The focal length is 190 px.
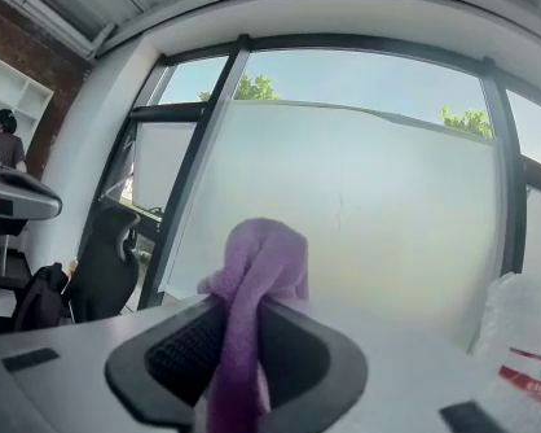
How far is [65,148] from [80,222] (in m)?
0.744

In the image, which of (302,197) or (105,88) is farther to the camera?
(105,88)

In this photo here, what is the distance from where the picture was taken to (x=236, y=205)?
1.026m

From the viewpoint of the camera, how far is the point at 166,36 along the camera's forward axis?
109.0cm

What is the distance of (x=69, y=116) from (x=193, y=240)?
2086 millimetres

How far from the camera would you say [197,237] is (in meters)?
1.066

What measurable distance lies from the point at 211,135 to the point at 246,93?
37.4cm

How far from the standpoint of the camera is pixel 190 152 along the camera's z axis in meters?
1.018

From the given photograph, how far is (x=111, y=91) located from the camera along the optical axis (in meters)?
1.046

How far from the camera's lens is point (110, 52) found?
1262 millimetres

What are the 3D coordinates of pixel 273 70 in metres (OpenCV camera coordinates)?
(0.049, -0.953, 1.094)

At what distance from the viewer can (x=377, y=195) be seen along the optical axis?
849 millimetres

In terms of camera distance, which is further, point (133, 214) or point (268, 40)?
point (268, 40)

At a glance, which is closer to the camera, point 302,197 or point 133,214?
point 133,214

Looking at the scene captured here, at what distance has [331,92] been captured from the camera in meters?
0.971

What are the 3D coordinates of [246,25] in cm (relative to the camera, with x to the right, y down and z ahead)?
(-11.6, -129.9, 97.6)

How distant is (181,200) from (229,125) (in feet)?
1.786

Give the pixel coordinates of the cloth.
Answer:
(256,272)
